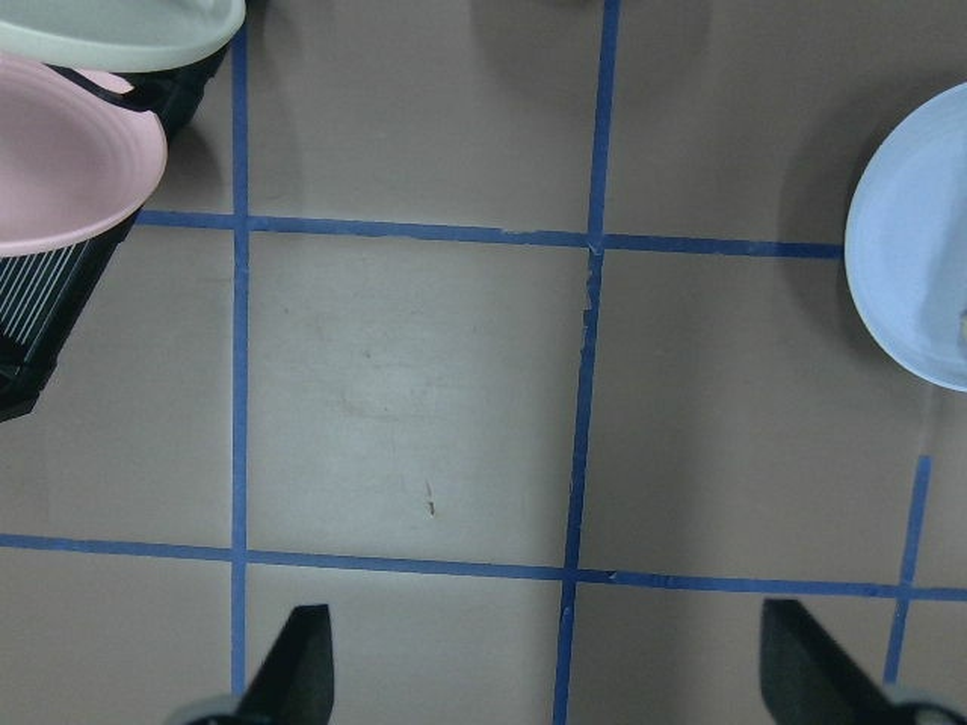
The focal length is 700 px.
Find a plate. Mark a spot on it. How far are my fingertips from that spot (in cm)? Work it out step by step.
Where the fingertips would meet: at (541, 616), depth: about 16.0 cm
Plate: at (908, 210), depth: about 46.4 cm
Forward = object depth - fingertip depth = 46.4 - 16.0 = 30.4 cm
Right of the fingertips: about 26.7 cm
Down from the fingertips: about -16.0 cm
Distance = sqrt(forward^2 + right^2 + down^2) = sqrt(30.4^2 + 26.7^2 + (-16.0)^2) = 43.5 cm
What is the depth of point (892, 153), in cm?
44.6
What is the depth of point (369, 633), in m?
0.521
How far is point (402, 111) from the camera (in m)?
0.462
